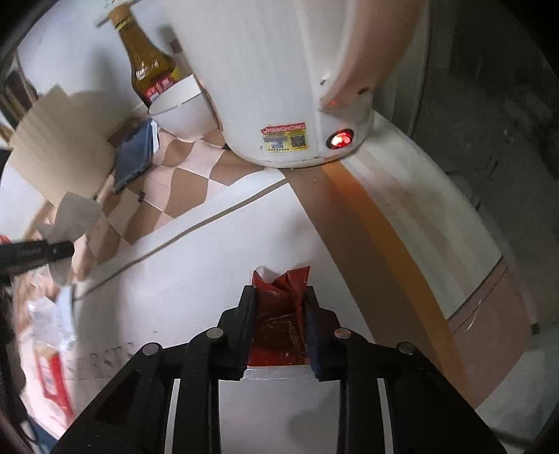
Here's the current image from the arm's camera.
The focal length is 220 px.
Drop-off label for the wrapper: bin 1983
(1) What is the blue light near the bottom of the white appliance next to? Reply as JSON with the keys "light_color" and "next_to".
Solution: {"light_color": "red, not blue", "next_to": "a small yellow and red sticker"}
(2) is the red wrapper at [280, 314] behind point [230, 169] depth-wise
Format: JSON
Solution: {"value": false}
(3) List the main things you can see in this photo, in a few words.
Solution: White appliance, bottle, crumpled red item, black gripper fingers, checkered surface
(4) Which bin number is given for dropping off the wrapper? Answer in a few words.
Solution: Bin 1983
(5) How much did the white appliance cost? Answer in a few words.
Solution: Can't tell from the photo
